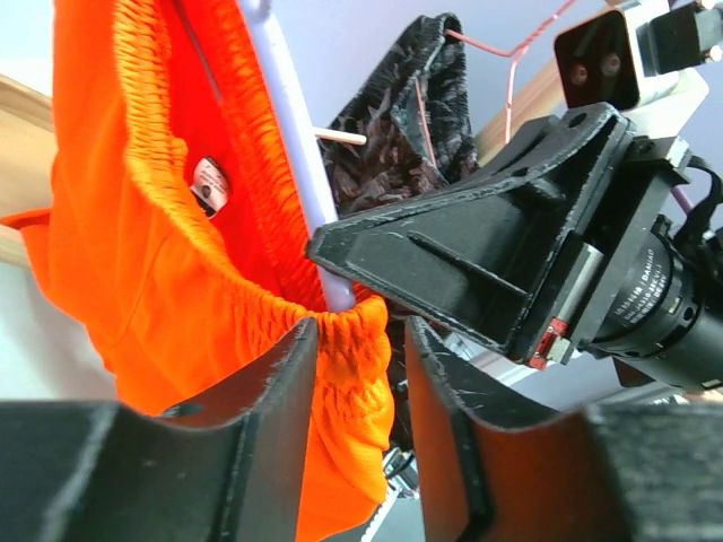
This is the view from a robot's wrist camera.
<question>In this picture, how far from the camera is the point at [603, 452]?
[A] 1.3 inches [B] 2.5 inches</question>
<answer>[A] 1.3 inches</answer>
<question>How far does the point at [42, 50] lie from the point of view of this shot?
[A] 27.1 inches [B] 107.4 inches [C] 54.0 inches</question>
<answer>[A] 27.1 inches</answer>
<question>The point at [31, 296] farther than the point at [472, 306] by?
[A] 6.5 inches [B] 13.3 inches</question>
<answer>[B] 13.3 inches</answer>
<question>Work out how far the point at [465, 390] is from the camera's viewpoint.
[A] 3.4 inches [B] 2.2 inches [C] 5.2 inches</question>
<answer>[A] 3.4 inches</answer>
<question>The point at [415, 278] is how far from the camera?
[A] 11.4 inches [B] 1.9 inches [C] 6.3 inches [D] 3.5 inches</question>
<answer>[C] 6.3 inches</answer>
<question>How distant is the point at [42, 50] from the point at [465, 390]?
[A] 87.3 inches [B] 34.9 inches [C] 138.2 inches [D] 55.2 inches</question>
<answer>[B] 34.9 inches</answer>
<question>Please give distance of the point at [31, 296] from the point at [415, 278].
[A] 79.0 inches [B] 153.4 inches [C] 40.7 inches [D] 21.0 inches</question>
<answer>[D] 21.0 inches</answer>
